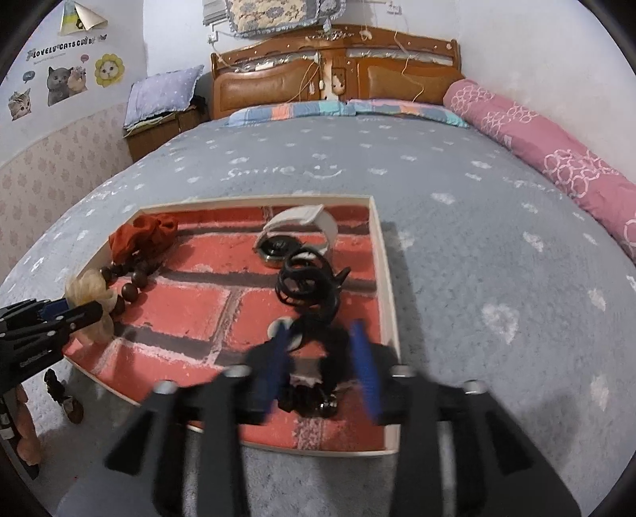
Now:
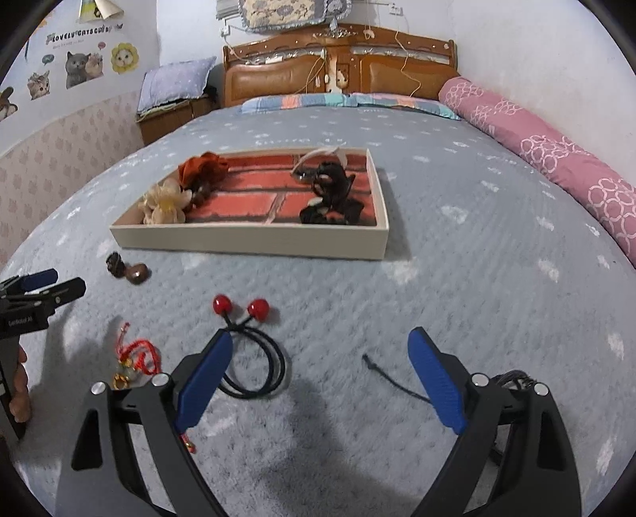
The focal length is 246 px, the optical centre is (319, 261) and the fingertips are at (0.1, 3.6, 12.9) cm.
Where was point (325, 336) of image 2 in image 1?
out of view
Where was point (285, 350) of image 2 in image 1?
out of view
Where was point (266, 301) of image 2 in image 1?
out of view
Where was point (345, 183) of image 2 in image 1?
[331, 290]
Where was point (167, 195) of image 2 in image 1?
[88, 293]
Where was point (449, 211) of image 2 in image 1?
[494, 318]
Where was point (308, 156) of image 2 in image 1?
[280, 224]
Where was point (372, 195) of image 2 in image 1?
[377, 296]
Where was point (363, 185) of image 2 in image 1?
[364, 267]
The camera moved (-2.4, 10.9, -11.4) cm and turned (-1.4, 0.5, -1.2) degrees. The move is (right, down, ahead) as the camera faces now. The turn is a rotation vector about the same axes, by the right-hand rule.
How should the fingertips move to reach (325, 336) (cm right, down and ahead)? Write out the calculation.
Match in image 1: out of view, so can't triangulate
Depth by eye: about 16.2 cm
Right of the camera: about 0.4 cm
Down from the camera: about 5.2 cm
Offset = (right, down, depth) - fingertips = (0.4, 5.2, 16.2) - (0.1, 3.6, 12.9) = (0.3, 1.6, 3.3) cm
Between the fingers? no
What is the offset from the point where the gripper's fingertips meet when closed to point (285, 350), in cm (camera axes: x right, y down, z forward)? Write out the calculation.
Match in image 1: out of view, so can't triangulate
Depth by eye: about 15.5 cm
Right of the camera: about -2.3 cm
Down from the camera: about 6.0 cm
Offset = (right, down, depth) - fingertips = (-2.3, 6.0, 15.5) - (0.1, 3.6, 12.9) = (-2.4, 2.4, 2.6) cm
Between the fingers? no
